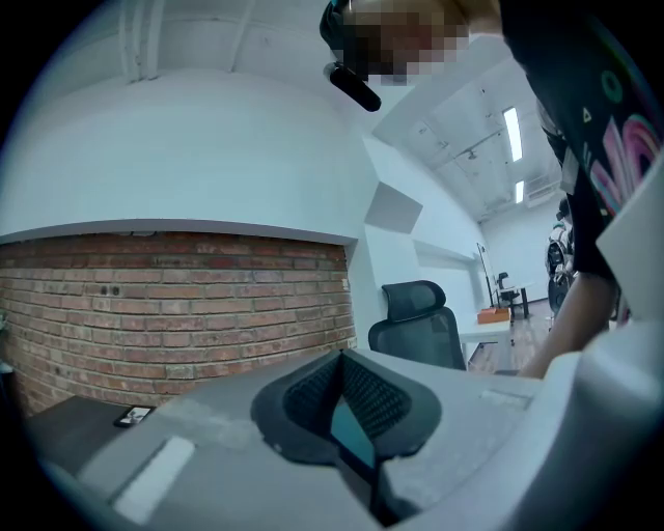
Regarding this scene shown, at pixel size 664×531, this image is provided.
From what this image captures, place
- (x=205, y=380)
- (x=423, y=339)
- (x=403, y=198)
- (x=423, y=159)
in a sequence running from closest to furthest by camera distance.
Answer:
(x=205, y=380) → (x=423, y=339) → (x=403, y=198) → (x=423, y=159)

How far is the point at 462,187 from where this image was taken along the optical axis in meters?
2.493

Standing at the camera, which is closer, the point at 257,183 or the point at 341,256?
the point at 257,183

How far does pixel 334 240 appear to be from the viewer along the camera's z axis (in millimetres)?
733

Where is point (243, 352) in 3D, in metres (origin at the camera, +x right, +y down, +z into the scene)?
(-0.331, 0.309, 0.483)

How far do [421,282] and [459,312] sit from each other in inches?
56.06

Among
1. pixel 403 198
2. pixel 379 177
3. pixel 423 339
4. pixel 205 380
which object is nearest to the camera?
pixel 205 380

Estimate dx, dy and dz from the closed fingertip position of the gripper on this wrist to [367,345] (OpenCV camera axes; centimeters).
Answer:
(14.6, 30.6, 55.5)

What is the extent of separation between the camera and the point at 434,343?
0.574 meters

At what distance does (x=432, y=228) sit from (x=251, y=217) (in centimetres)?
152.9

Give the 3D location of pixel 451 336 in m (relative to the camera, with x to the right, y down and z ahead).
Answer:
(0.555, 0.327, 0.602)

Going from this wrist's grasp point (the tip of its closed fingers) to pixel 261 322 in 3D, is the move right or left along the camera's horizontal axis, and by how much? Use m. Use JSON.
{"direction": "left", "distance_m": 0.283}

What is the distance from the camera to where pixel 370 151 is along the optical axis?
701 mm

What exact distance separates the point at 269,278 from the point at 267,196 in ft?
1.071

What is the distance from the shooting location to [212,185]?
0.444 metres

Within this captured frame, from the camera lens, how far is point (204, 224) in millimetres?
432

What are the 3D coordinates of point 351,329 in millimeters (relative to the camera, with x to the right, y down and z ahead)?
(84, 306, 739)

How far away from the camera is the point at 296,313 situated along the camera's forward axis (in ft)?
2.056

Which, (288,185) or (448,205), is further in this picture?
(448,205)

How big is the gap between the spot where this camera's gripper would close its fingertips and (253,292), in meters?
0.554

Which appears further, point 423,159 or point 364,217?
point 423,159

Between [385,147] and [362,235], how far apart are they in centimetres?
65.3

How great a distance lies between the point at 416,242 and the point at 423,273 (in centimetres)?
31.1

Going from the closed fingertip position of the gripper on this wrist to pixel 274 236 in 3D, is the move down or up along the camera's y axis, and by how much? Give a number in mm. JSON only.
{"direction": "up", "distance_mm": 178}

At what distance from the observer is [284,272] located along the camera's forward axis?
64.7 cm

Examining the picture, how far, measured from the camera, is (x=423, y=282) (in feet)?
2.163

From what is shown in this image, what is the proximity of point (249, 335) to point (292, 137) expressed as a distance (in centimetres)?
100.0
